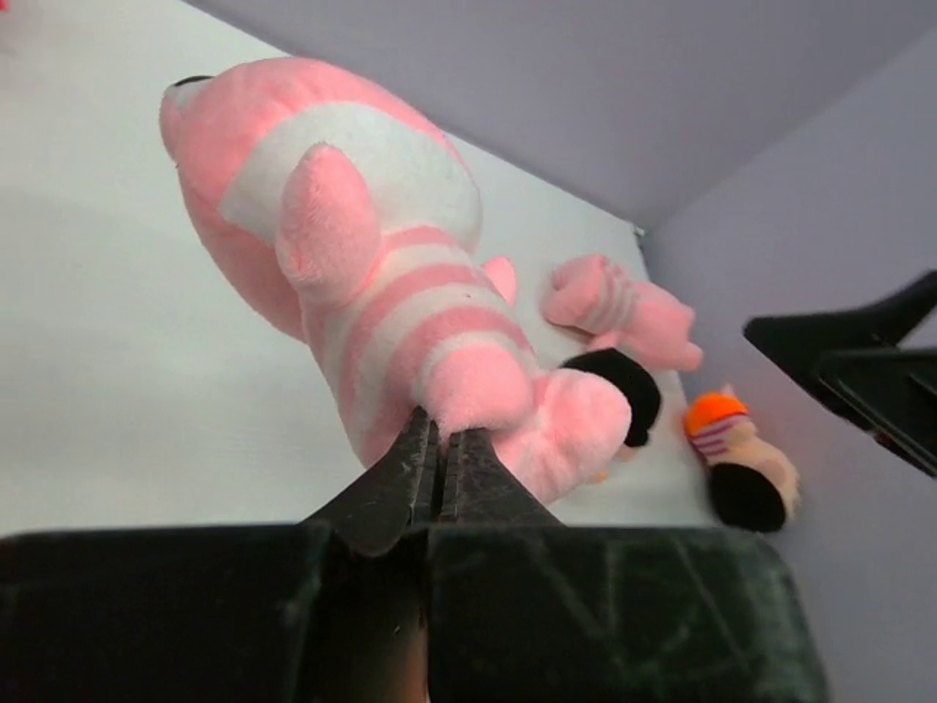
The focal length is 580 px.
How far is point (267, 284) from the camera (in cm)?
17.6
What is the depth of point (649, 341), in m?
0.657
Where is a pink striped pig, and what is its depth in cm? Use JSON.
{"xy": [333, 204], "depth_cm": 14.2}
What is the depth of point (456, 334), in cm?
14.2
